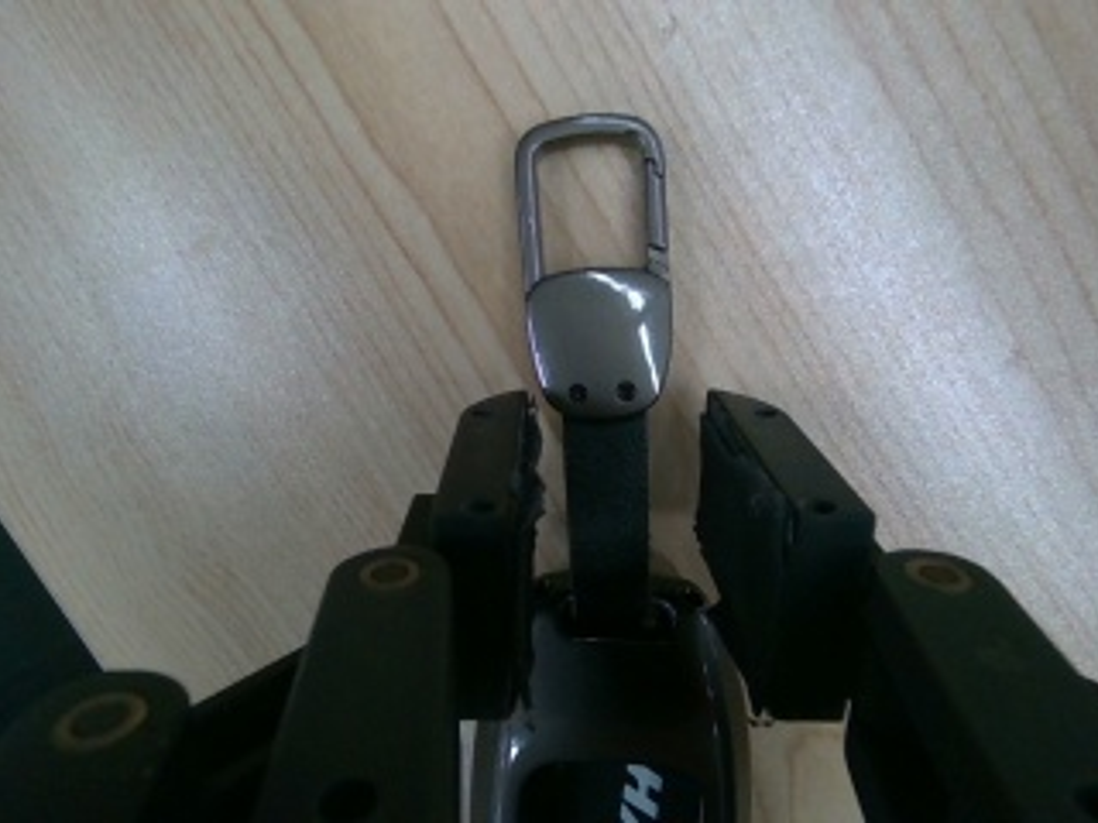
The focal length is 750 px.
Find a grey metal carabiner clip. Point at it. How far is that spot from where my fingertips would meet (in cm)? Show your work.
Where the fingertips would meet: pixel (613, 454), depth ~ 11.2 cm
Grey metal carabiner clip: pixel (598, 310), depth ~ 9.9 cm
Forward = object depth - fingertip depth = 9.9 - 11.2 = -1.3 cm
Right of the fingertips ~ -0.3 cm
Down from the fingertips ~ -2.0 cm
Total distance = sqrt(forward**2 + right**2 + down**2) = sqrt((-1.3)**2 + (-0.3)**2 + (-2.0)**2) = 2.4 cm
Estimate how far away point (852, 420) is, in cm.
11.3
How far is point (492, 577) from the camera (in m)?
0.069
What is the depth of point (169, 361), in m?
0.120
